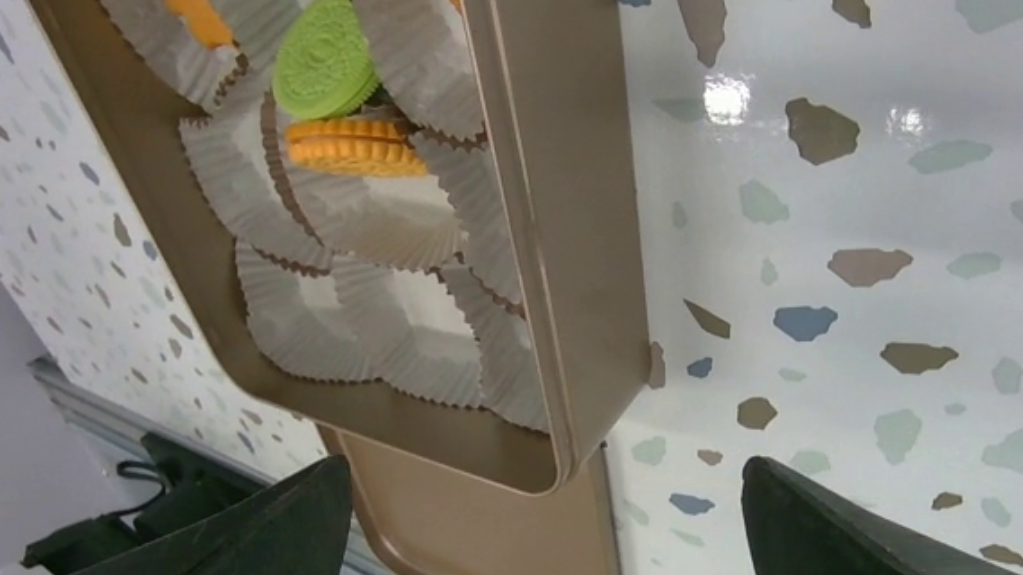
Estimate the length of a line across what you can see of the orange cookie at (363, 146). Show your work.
Physical size ≈ 4.0 cm
Edges: (286, 142), (413, 150)
Size in the image = sqrt((413 - 286)^2 + (150 - 142)^2) = 127 px
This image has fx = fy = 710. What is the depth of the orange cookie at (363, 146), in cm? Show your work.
Depth = focal length * physical size / size in the image = 710 * 4.0 / 127 = 22.4 cm
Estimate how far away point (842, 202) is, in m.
0.184
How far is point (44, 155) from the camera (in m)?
0.421
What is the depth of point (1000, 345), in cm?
18.4
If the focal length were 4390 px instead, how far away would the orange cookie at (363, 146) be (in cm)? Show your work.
Depth = focal length * physical size / size in the image = 4390 * 4.0 / 127 = 138.3 cm
